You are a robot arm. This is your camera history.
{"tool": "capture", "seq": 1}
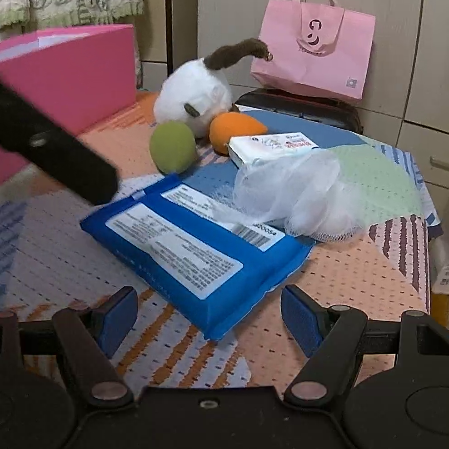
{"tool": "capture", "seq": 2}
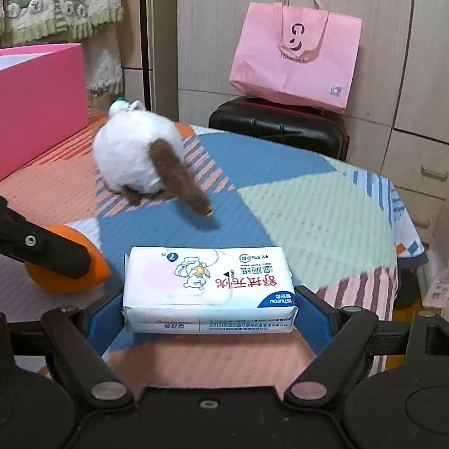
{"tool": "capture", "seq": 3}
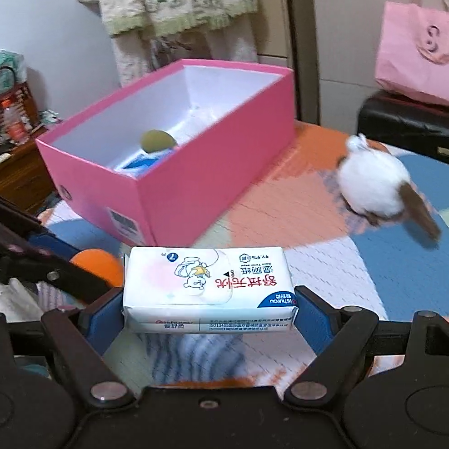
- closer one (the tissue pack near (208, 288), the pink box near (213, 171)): tissue pack
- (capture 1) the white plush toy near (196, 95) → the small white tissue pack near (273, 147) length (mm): 86
